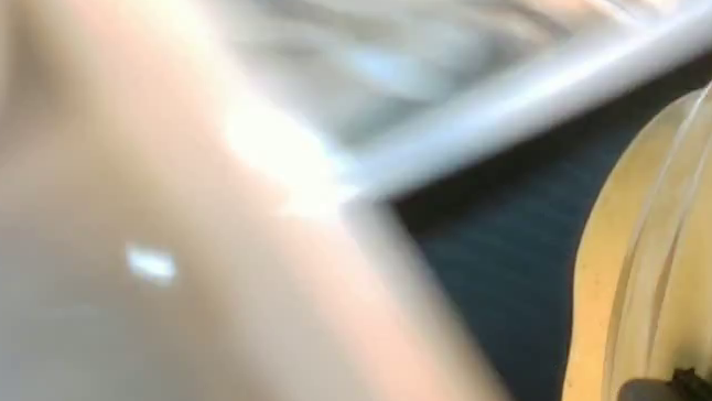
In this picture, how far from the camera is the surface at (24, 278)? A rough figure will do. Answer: 37 cm
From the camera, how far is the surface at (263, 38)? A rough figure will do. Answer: 34 cm
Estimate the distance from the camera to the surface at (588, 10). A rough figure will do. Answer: 37 cm
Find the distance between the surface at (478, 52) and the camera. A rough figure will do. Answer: 36 cm
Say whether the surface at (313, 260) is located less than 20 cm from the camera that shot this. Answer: no
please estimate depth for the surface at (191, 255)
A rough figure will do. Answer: 39 cm
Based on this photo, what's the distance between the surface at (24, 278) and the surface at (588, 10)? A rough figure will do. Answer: 23 cm
